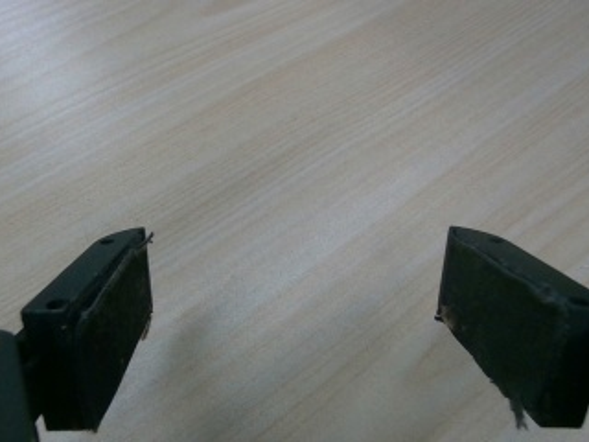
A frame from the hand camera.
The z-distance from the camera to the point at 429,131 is 0.160 metres.
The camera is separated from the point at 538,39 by 0.192 metres.
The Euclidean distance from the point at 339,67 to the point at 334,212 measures 0.074 metres.
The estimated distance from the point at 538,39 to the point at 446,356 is 0.159 metres.
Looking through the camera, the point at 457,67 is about 0.179 metres away.
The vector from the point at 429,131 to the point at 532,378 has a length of 0.109 metres.
